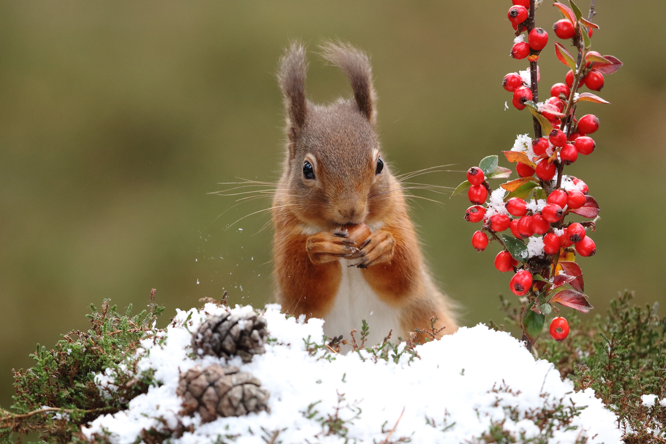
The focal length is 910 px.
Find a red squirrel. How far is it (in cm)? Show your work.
Location: (341, 200)
Edges: (302, 45), (376, 341)
Apparent span = sqrt((376 - 302)^2 + (341 - 45)^2) = 305 px
Physical span ≈ 19.6 cm
Depth = focal length * physical span / apparent span = 910 * 19.6 / 305 = 58.5 cm
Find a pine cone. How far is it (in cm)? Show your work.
Location: (221, 392)
Edges: (177, 389), (270, 395)
Apparent span = sqrt((270 - 177)^2 + (395 - 389)^2) = 93 px
Physical span ≈ 4.2 cm
Depth = focal length * physical span / apparent span = 910 * 4.2 / 93 = 41.1 cm
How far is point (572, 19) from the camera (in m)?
0.44
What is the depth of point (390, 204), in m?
0.58
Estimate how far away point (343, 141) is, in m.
0.57
